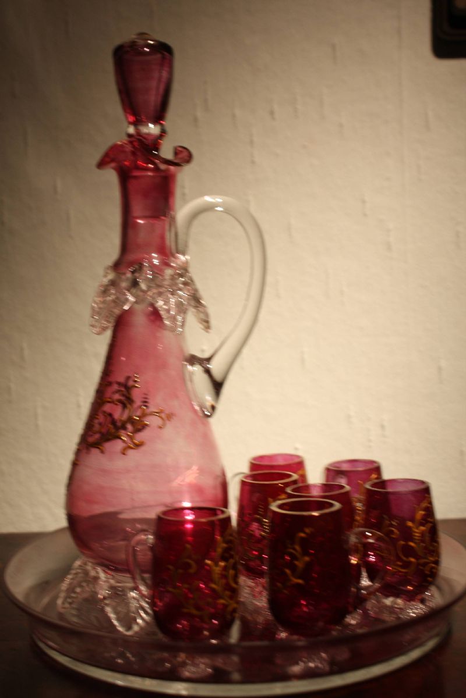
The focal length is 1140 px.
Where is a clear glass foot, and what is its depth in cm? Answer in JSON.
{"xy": [104, 601], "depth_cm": 50.6}
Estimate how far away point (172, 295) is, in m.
0.529
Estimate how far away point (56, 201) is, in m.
0.711
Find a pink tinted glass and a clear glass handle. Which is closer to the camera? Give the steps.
Pink tinted glass: pixel (194, 572), depth ≈ 45.1 cm
Clear glass handle: pixel (232, 344), depth ≈ 54.2 cm
Depths: 45.1 < 54.2
Closer: pink tinted glass
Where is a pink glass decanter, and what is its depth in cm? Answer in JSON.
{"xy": [146, 335], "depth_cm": 52.6}
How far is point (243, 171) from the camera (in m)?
0.708
